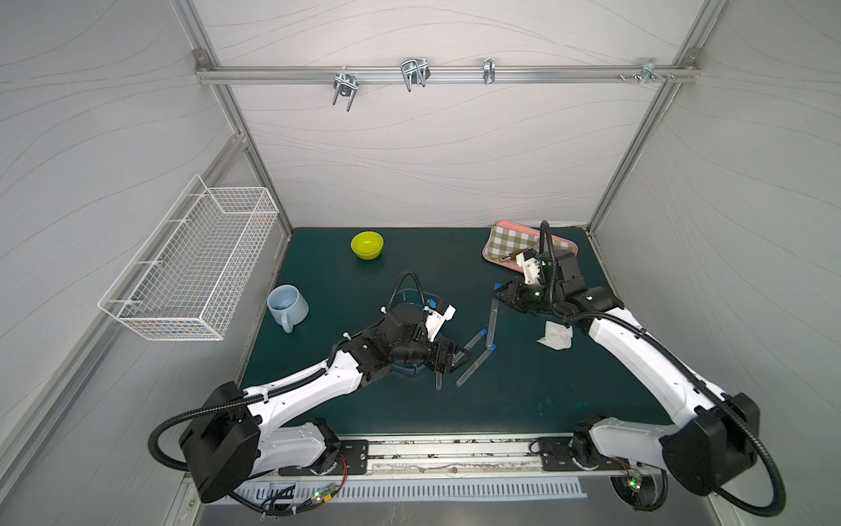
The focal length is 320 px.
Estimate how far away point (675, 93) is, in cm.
86.1
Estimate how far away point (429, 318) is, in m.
0.699
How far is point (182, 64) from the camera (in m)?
0.738
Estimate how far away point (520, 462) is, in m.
0.747
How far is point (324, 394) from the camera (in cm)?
51.3
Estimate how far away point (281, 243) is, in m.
1.236
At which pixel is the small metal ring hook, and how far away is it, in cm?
(489, 75), 79.4 cm
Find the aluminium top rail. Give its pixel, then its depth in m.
(203, 75), 0.788 m
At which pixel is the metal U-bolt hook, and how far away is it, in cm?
(345, 83), 80.8 cm
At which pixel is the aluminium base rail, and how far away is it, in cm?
(388, 457), 76.4 cm
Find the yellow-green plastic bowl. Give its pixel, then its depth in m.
(366, 245), 1.146 m
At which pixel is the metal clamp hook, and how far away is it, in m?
(414, 71), 0.784 m
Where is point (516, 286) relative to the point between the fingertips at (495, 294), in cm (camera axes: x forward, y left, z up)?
-10.5, -2.4, 3.0
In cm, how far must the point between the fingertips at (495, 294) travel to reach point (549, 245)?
23.3
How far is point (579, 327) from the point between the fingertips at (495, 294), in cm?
25.3
